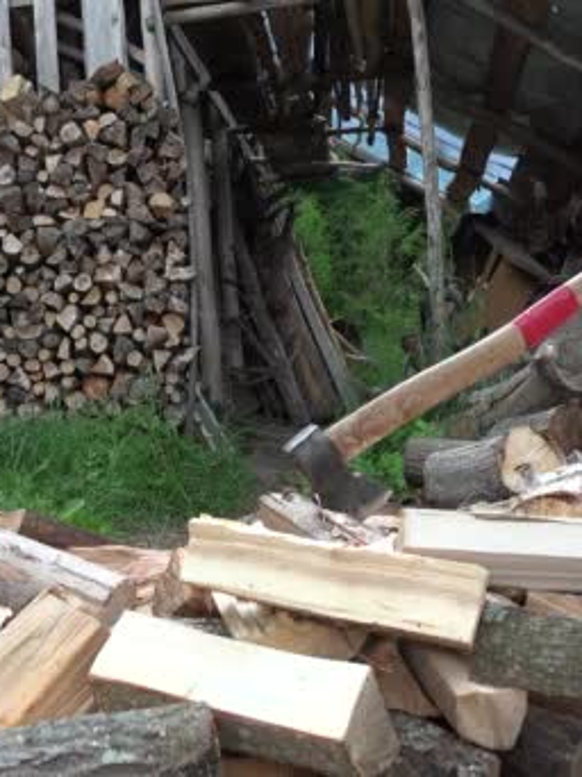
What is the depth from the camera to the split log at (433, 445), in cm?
472.3
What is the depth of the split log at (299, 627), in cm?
221.1
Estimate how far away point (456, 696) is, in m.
2.055
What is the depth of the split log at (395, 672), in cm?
218.2
